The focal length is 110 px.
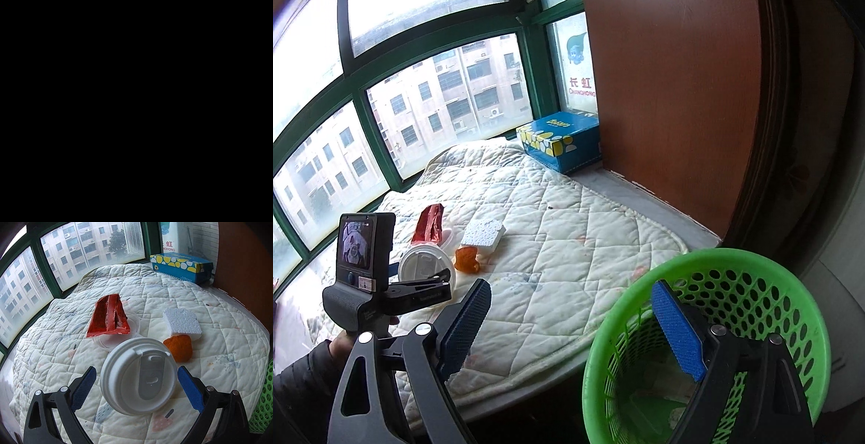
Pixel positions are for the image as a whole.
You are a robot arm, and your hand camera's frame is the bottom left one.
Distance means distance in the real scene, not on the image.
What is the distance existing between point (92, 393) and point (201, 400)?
0.147 m

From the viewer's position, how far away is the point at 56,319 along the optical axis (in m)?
0.287

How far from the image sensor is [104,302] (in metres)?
0.189

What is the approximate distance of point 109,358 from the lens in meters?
0.094

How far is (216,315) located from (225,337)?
6.4cm

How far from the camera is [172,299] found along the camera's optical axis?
24.2 centimetres

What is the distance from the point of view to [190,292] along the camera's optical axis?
0.827ft

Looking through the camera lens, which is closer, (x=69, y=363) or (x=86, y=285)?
(x=69, y=363)

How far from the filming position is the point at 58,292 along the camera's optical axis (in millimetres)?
389

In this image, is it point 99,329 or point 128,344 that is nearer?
point 128,344

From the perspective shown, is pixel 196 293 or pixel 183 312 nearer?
pixel 183 312

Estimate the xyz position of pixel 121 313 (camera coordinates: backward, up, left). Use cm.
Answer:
(-18.3, 4.4, 2.7)

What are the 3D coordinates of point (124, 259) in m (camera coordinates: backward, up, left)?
(-0.500, 0.475, 0.071)

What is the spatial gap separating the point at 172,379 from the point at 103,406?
0.104 m

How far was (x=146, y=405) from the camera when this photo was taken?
97 mm

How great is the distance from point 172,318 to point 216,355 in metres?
0.101

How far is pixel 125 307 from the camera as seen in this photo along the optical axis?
0.809 ft
